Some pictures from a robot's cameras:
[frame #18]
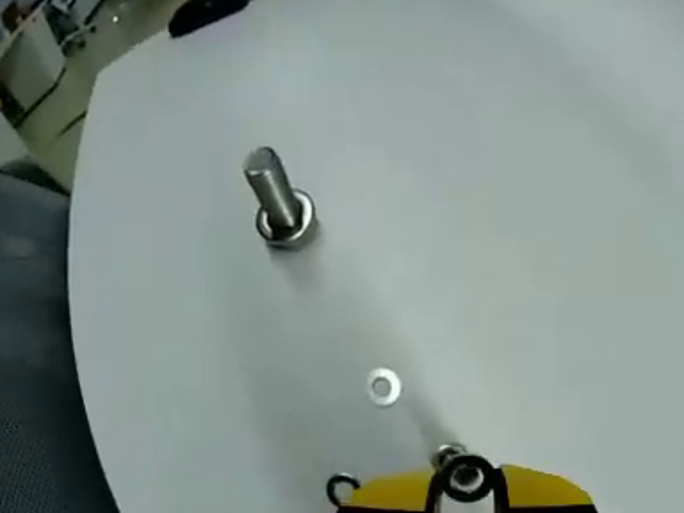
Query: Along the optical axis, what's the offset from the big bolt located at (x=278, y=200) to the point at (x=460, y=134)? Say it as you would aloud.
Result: Six centimetres
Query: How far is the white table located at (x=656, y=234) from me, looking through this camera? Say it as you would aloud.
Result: Twenty centimetres
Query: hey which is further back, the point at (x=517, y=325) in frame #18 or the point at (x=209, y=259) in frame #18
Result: The point at (x=209, y=259) in frame #18
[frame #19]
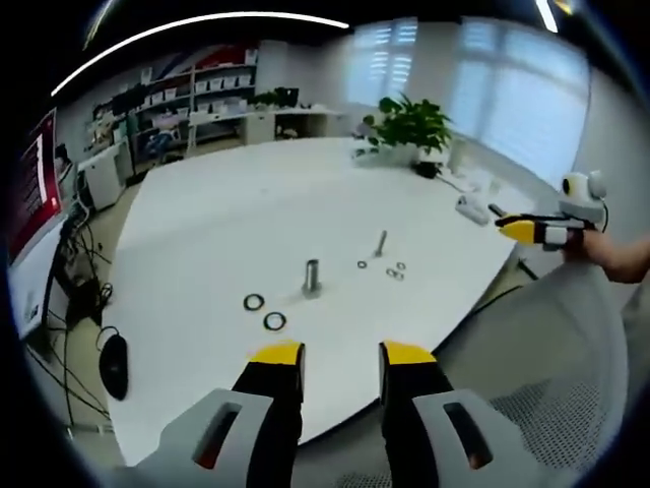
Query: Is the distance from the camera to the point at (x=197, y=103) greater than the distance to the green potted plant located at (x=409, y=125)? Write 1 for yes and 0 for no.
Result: 1
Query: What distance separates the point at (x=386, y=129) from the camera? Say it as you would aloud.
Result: Eighty-five centimetres
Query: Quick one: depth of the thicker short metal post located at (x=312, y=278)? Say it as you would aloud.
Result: Thirty-three centimetres
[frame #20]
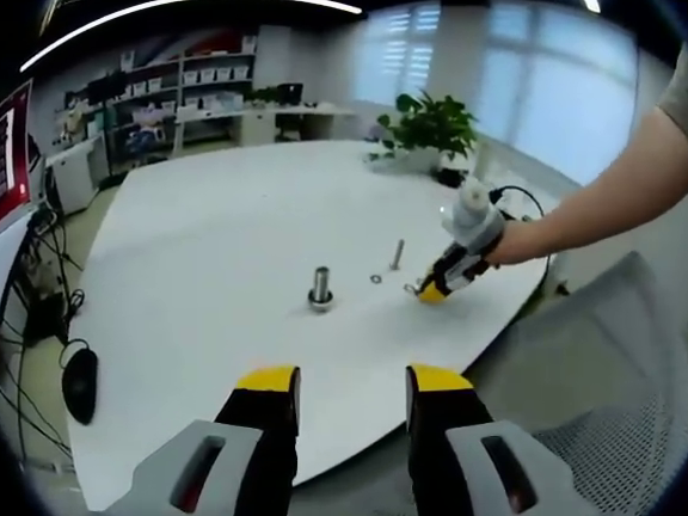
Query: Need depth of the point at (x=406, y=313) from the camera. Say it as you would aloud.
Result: Thirty-eight centimetres
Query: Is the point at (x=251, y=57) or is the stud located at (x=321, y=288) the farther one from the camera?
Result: The point at (x=251, y=57)
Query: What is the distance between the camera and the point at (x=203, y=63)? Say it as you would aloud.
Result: Three hundred twenty-five centimetres
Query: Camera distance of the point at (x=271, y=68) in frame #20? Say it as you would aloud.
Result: Three hundred ninety-nine centimetres
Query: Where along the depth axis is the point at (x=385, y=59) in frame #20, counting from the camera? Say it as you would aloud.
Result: Two hundred eighty-seven centimetres
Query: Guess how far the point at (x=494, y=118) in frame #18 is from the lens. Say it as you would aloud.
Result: Twenty-six centimetres
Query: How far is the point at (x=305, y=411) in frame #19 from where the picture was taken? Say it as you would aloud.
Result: Twenty-one centimetres
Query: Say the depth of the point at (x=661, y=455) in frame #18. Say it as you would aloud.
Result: Fourteen centimetres
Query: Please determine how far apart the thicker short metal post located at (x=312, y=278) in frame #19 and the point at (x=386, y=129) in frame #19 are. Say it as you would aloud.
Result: Eighty-two centimetres
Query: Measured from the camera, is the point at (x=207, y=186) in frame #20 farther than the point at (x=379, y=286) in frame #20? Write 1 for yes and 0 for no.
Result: 1
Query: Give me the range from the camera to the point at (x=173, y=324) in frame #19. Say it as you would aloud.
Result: Twenty-six centimetres
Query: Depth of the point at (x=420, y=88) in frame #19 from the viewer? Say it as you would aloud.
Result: Two hundred seventeen centimetres
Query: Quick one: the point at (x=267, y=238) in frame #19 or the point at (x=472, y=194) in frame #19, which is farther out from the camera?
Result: The point at (x=472, y=194) in frame #19
